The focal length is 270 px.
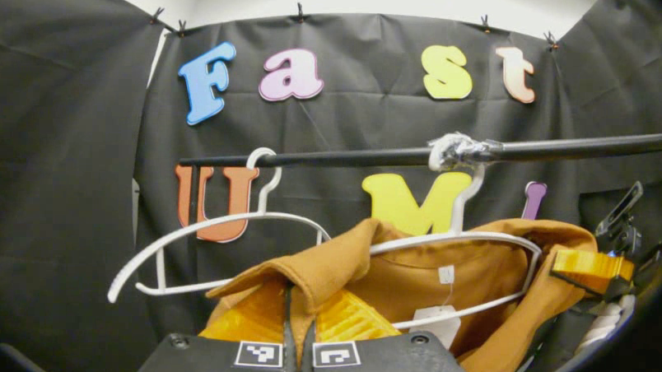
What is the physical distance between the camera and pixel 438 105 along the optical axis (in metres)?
0.744

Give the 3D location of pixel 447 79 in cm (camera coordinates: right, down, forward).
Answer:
(39.5, -37.9, 74.0)

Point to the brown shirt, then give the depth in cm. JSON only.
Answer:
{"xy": [418, 275], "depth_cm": 18.9}

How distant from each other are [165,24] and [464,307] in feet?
4.344

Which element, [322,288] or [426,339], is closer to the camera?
[426,339]

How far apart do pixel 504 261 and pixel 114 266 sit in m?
1.018

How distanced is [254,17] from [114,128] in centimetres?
72.3

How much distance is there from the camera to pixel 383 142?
2.468 ft

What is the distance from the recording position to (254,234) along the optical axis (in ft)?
2.545

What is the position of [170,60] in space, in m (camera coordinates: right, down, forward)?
(-0.630, -0.553, 0.785)

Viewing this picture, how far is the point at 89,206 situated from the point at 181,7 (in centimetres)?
153.2

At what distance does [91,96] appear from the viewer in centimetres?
53.3

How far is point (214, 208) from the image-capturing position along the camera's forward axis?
775mm

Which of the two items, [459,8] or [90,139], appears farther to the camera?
[459,8]

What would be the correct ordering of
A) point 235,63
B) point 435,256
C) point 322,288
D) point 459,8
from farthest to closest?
point 459,8 > point 235,63 > point 435,256 > point 322,288

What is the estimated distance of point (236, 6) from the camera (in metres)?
1.184

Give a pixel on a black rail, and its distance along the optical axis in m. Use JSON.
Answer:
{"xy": [352, 156], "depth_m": 0.237}

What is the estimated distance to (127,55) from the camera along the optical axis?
0.623m

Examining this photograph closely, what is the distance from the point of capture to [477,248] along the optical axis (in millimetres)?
200

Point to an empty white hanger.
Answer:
[212,242]
